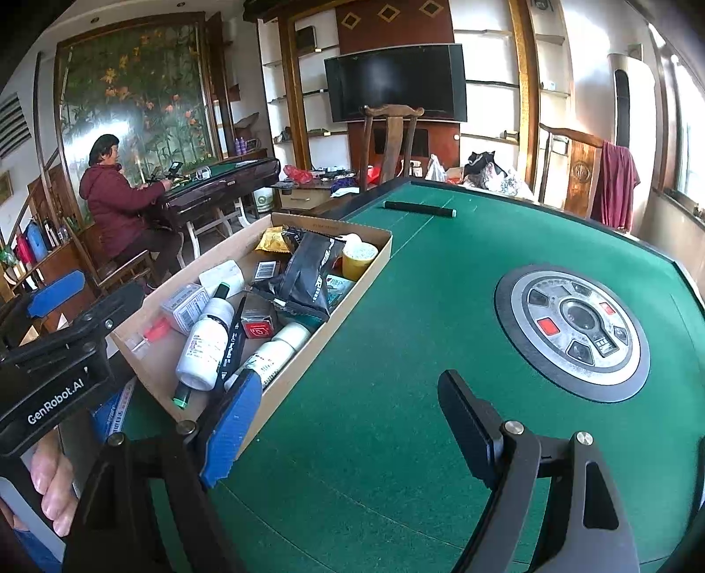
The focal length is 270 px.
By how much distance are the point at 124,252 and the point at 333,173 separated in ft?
6.58

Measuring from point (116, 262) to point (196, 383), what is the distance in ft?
5.54

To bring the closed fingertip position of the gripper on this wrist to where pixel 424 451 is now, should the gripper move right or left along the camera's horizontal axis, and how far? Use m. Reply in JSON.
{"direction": "right", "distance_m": 0.050}

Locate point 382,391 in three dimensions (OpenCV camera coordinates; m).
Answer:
(0.025, 0.071, 0.201)

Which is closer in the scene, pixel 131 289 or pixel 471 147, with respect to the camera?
pixel 131 289

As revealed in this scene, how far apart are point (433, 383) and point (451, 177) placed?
202.5cm

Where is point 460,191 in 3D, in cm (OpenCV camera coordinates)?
(27.7, -26.9, 60.0)

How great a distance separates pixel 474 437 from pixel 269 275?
0.24 m

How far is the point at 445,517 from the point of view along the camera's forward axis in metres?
0.12

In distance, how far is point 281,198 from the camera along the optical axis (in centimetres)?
264.7

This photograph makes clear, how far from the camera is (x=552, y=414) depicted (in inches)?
6.14

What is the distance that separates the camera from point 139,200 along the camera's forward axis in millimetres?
1116

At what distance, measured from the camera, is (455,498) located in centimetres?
12.6

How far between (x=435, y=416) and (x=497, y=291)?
0.582 feet

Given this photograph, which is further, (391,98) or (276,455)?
(391,98)

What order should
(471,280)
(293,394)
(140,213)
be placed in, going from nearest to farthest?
(293,394), (471,280), (140,213)

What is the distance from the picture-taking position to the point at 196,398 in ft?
0.61

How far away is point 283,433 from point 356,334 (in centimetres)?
11.4

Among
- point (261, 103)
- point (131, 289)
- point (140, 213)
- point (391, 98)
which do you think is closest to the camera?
point (131, 289)

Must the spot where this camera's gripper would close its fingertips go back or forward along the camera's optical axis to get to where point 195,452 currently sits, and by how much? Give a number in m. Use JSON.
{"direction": "back", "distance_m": 0.068}

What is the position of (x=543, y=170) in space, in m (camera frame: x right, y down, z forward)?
(0.912, -0.604, 0.929)

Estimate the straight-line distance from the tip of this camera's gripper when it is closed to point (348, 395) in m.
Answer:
0.08

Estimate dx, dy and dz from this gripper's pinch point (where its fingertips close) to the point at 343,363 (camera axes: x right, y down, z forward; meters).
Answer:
(-0.006, 0.018, 0.097)

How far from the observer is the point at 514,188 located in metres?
1.49

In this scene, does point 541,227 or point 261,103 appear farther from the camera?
point 261,103

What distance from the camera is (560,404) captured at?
160 mm

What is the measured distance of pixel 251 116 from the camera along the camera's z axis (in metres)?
2.60
